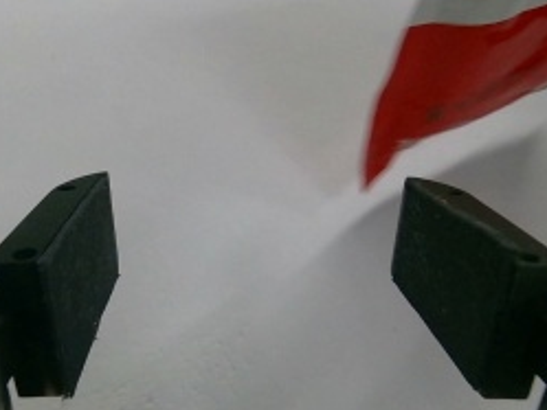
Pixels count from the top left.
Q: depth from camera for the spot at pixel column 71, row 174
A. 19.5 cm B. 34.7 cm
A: A.
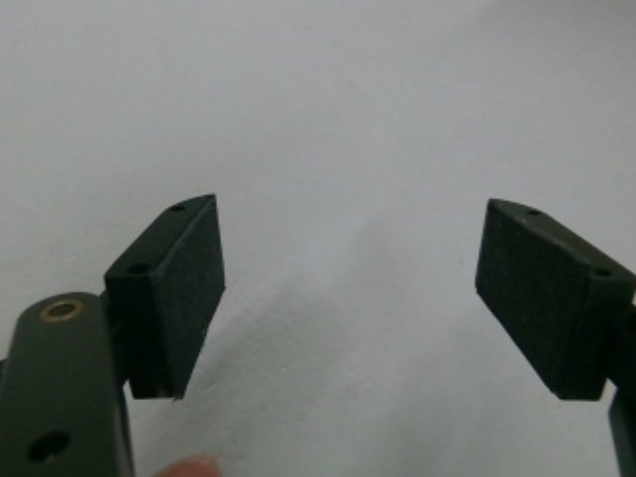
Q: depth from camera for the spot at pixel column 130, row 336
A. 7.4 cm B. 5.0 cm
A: A.
